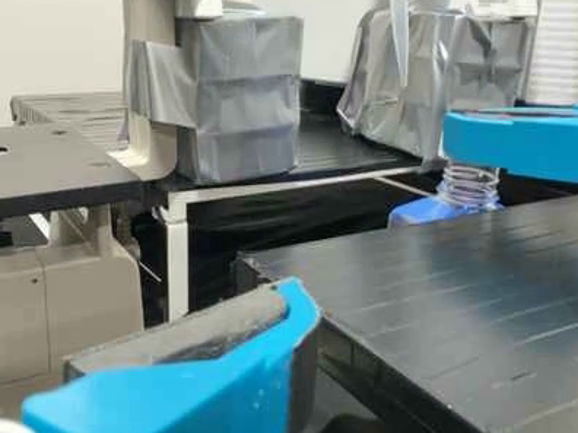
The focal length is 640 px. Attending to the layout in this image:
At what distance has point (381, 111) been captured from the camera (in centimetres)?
55.8

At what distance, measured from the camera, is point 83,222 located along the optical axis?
0.40 meters

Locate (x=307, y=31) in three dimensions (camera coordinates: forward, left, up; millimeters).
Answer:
(708, -19, 204)

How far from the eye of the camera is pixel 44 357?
15.18 inches

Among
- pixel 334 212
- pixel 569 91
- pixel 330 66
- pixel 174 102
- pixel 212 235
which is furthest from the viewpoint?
pixel 334 212

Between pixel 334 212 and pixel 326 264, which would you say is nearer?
pixel 326 264

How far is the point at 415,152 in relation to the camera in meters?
0.53

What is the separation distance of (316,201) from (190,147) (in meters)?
0.45

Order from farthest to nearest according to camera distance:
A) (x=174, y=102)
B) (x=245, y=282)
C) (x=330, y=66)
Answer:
(x=330, y=66) > (x=174, y=102) > (x=245, y=282)

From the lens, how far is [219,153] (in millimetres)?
433

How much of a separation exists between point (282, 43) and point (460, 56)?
0.15 m

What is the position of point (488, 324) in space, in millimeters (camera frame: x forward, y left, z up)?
(267, -79, -43)

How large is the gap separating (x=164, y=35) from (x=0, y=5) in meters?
0.67

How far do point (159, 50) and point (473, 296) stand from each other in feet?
0.78

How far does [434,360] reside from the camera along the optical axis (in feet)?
0.78

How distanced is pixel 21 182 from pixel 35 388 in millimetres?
136

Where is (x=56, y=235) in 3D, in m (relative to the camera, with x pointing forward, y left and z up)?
(0.421, 0.158, -0.013)

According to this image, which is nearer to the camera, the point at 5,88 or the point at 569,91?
the point at 569,91

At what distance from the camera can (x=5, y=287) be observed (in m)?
0.36

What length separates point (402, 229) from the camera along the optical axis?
0.37 meters

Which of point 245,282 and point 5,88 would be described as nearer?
point 245,282

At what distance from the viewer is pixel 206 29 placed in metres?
0.40

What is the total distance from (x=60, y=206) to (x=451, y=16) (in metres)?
0.32
